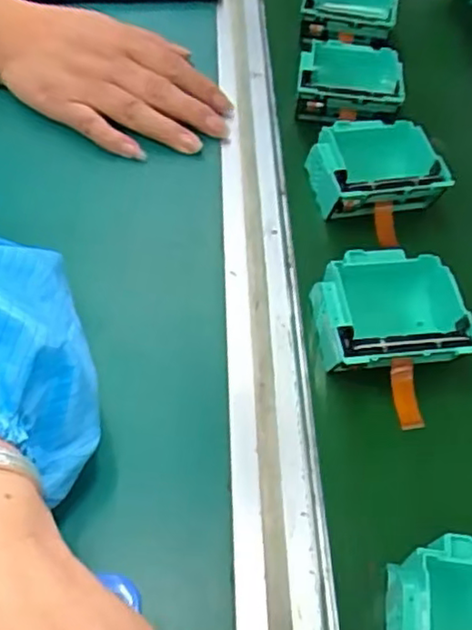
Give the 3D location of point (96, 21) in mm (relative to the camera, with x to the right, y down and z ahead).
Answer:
(-97, -206, 472)

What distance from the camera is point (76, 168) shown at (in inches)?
18.58

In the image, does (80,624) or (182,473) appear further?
(182,473)

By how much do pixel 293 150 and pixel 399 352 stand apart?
251 millimetres

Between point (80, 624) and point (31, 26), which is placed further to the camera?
point (31, 26)

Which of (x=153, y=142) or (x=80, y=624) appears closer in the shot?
(x=80, y=624)

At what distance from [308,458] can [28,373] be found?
0.143m

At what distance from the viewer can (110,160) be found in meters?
0.458

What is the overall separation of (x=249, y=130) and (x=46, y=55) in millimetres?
148

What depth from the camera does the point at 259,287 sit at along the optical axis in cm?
38.4

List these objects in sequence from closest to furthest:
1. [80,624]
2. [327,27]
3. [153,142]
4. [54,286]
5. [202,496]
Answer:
[80,624] < [54,286] < [153,142] < [327,27] < [202,496]

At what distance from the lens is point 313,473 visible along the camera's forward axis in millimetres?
318

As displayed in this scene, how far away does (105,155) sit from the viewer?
45.8 centimetres

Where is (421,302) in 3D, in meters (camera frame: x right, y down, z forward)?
(0.104, -0.007, 0.363)

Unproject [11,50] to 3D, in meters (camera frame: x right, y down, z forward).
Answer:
(-0.155, -0.183, 0.467)

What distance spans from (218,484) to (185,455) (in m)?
0.040

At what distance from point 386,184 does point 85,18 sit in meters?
0.252

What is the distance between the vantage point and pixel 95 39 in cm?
46.5

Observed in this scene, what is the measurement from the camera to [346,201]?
0.405m

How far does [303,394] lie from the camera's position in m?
0.343

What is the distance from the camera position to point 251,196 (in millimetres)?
433

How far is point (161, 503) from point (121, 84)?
36.3 centimetres

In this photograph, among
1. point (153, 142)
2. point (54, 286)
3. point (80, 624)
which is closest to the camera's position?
point (80, 624)
